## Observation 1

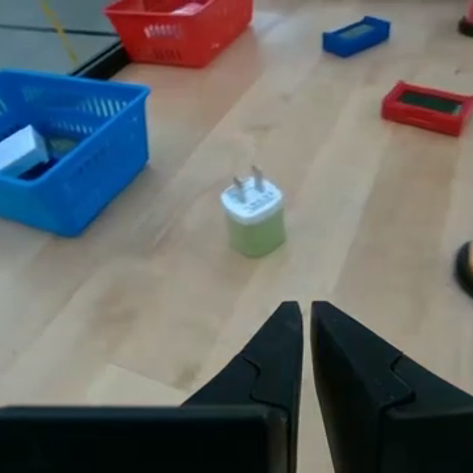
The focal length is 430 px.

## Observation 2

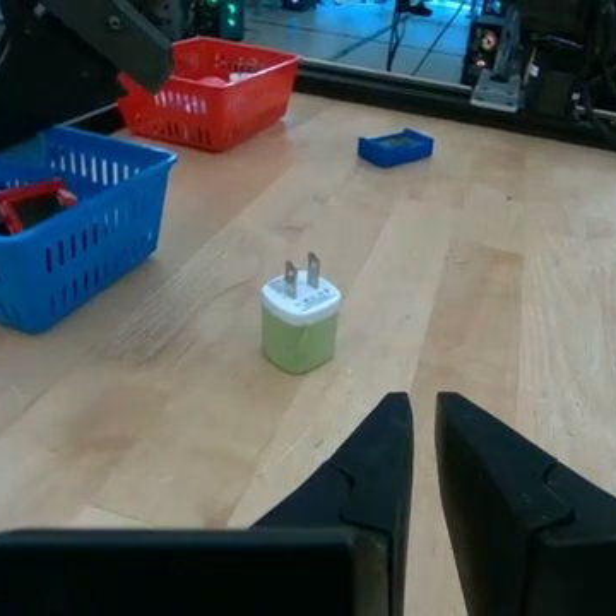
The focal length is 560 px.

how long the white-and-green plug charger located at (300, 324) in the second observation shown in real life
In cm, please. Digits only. 4.7
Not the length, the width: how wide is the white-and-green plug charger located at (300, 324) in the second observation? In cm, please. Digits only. 3.3
